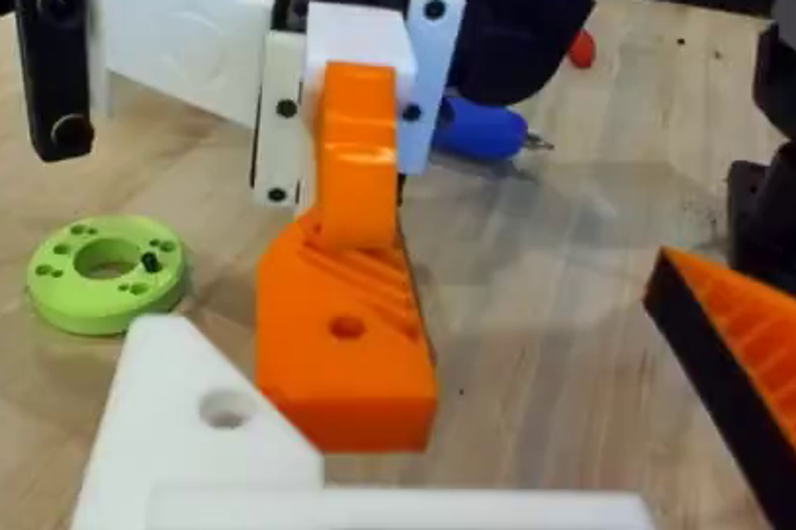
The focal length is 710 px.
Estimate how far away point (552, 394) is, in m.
0.369
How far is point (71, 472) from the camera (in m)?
0.321
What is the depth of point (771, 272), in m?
0.436
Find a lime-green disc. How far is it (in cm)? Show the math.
Location: (104, 276)
Opposite edges: (26, 281), (184, 270)
Size in the image = sqrt((184 - 26)^2 + (281 - 270)^2) = 158 px
Actual size: about 8.6 cm
Depth = focal length * actual size / size in the image = 710 * 8.6 / 158 = 38.6 cm
